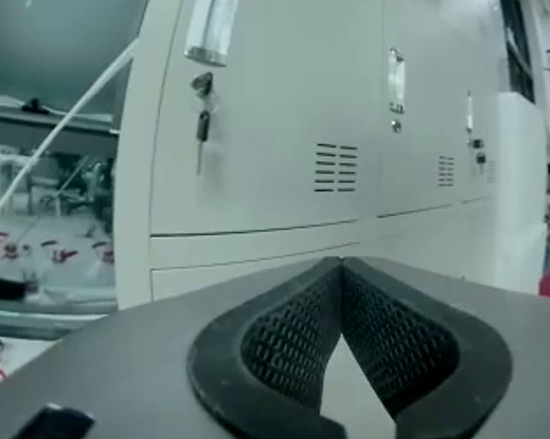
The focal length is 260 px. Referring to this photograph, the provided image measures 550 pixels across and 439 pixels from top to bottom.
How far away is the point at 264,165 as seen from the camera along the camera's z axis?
285 mm

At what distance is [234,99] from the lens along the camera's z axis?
9.90 inches

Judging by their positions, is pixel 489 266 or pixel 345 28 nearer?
pixel 345 28

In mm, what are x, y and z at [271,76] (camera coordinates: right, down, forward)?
(-9, -153, 262)

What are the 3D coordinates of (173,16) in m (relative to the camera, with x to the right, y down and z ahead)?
(-0.108, -0.180, 0.202)

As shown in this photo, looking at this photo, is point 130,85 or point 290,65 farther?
point 290,65

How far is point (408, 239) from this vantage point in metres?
0.438

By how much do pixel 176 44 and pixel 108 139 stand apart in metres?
0.718

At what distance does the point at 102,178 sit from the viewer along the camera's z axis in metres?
0.873

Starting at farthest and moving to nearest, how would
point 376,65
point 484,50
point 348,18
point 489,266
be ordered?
point 489,266 > point 484,50 > point 376,65 > point 348,18

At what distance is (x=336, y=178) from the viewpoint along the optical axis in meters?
0.335

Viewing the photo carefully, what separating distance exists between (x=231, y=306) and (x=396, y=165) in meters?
0.384

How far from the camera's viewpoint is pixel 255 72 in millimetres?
254

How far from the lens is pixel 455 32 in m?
0.431

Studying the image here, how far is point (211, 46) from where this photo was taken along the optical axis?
22.6 cm

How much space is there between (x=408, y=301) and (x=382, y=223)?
1.129 feet

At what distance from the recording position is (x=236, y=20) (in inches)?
8.96

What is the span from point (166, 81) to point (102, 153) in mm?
722

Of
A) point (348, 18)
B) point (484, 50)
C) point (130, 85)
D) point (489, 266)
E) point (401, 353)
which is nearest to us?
point (401, 353)

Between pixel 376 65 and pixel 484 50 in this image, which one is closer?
pixel 376 65

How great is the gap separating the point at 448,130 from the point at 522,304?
1.776 feet

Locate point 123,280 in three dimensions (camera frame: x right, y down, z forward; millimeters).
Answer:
(-137, 60, 247)

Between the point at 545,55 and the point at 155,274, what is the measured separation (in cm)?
583.5
